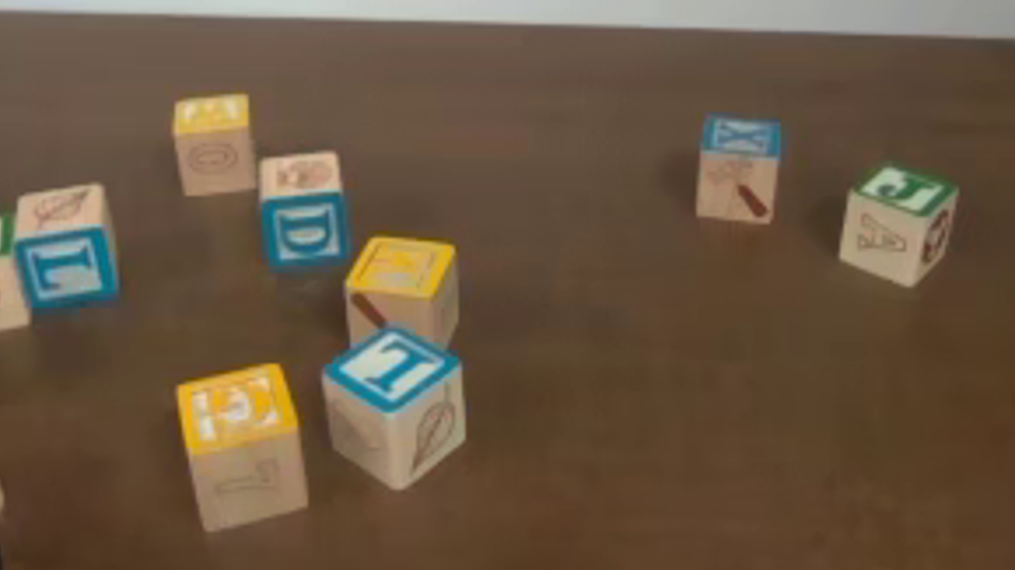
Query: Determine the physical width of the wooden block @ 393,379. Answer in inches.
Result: 1.8 inches
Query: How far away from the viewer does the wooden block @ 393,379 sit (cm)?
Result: 33.3 centimeters
